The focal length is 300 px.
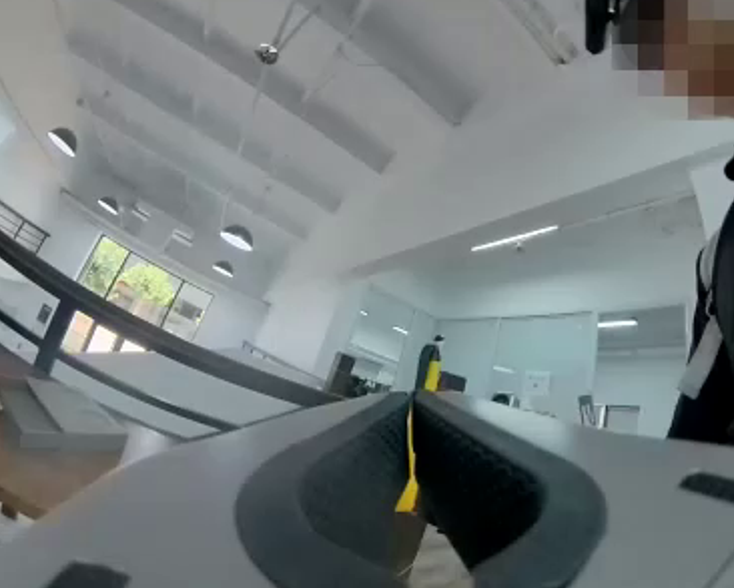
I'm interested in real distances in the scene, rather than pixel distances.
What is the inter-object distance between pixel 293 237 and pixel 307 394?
207.97 inches

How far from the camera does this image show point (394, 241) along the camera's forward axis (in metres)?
2.763

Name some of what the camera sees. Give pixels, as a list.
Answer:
- box [53, 414]

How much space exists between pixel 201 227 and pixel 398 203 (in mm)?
5213

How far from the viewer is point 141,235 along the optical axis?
5.955 meters

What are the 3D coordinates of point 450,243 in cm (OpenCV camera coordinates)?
(61.4, -36.8, 216.0)

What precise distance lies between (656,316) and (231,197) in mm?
6505

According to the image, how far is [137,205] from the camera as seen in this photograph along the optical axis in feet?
19.060

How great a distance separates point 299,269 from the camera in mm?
5514

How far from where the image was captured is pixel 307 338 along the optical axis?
14.243 feet

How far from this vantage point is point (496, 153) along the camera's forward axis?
6.274 feet

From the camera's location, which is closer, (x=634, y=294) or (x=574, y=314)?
(x=634, y=294)

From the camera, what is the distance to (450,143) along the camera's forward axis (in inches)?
102.18

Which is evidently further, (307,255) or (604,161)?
(307,255)

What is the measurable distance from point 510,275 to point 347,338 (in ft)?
7.605

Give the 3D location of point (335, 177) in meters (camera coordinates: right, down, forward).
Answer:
(-0.505, -1.766, 4.435)

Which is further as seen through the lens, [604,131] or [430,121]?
[430,121]

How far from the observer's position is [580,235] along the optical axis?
2.947 metres
